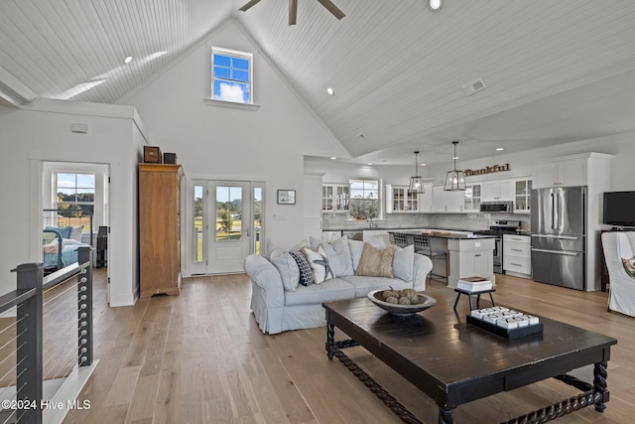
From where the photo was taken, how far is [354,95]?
621 cm

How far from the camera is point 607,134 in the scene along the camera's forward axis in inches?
227

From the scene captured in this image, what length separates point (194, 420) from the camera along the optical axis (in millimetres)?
2068

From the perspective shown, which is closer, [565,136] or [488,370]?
[488,370]

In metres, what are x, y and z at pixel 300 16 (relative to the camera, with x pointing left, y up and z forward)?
(0.28, 3.15, 5.43)

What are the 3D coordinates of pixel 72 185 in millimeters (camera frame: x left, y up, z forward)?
(6055, 663, 8344)

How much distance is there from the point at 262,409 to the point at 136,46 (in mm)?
5076

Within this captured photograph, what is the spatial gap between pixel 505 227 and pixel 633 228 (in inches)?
86.1

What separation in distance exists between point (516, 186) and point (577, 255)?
2046mm

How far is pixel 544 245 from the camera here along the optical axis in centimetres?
614

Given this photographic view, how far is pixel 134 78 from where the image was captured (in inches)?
231

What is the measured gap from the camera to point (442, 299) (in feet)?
10.2

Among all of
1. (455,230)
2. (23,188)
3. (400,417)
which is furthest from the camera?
(455,230)

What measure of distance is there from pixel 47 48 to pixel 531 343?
521 cm

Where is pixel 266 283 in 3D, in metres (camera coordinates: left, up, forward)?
(0.53, -0.74, 3.48)

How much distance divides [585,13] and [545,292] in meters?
4.09

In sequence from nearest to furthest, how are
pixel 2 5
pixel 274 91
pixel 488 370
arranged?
pixel 488 370
pixel 2 5
pixel 274 91

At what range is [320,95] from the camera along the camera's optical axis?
6914 mm

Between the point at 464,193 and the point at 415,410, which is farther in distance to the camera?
the point at 464,193

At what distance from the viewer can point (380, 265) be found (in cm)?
417

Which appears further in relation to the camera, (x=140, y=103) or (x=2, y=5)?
(x=140, y=103)

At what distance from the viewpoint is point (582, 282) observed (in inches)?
218

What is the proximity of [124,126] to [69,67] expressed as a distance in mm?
882
